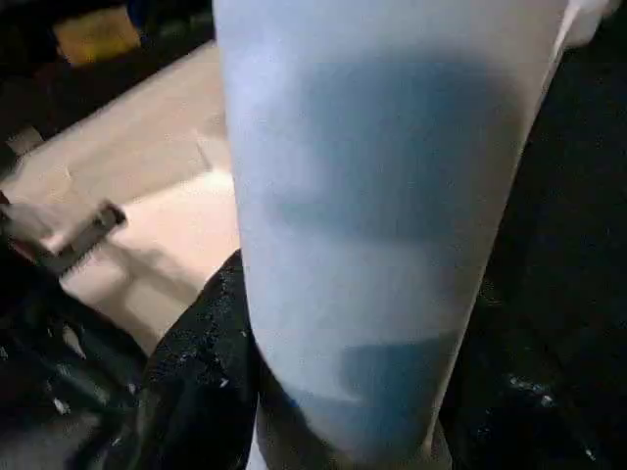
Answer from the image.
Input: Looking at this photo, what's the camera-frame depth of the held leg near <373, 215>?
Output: It's roughly 5.0 centimeters from the lens.
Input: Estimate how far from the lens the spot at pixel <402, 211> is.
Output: I'd estimate 4.9 centimeters.
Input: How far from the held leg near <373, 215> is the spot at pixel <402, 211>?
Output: My estimate is 0.4 centimeters.
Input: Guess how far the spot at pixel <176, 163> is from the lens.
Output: About 35.0 centimeters.
